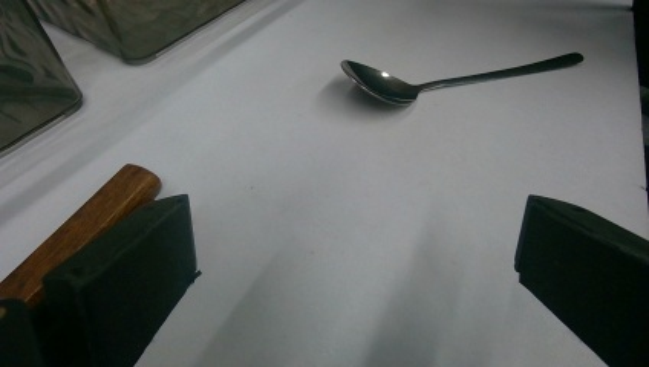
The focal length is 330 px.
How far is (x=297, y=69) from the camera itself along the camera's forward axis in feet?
0.656

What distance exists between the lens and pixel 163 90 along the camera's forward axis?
0.178m

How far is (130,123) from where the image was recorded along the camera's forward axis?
0.533 feet

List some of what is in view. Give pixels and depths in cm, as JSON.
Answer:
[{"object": "table", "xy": [414, 81], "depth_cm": 20.4}, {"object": "wooden handle", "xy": [88, 219], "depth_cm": 11.9}]

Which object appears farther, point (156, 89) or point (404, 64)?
point (404, 64)

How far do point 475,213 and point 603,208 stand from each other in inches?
2.64

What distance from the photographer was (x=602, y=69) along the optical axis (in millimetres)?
234

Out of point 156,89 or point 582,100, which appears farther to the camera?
point 582,100

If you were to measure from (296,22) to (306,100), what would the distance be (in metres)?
0.083

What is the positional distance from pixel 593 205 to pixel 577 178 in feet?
0.055

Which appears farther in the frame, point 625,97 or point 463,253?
point 625,97

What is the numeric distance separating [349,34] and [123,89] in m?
0.145

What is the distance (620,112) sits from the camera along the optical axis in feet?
0.675

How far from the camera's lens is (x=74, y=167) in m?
0.144

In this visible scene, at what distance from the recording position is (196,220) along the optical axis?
135 millimetres

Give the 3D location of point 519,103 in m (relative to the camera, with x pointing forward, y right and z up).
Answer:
(0.202, 0.119, 0.049)

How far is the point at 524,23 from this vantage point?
0.867 ft

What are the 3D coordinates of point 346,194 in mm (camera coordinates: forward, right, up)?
(149, 10, -5)
